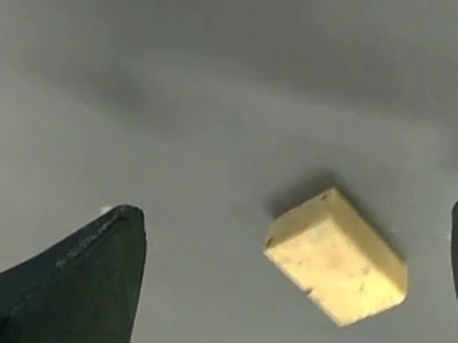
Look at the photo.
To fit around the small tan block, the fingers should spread 2.4 centimetres.
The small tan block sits 16.0 centimetres from the camera.
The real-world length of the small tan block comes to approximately 3.4 centimetres.
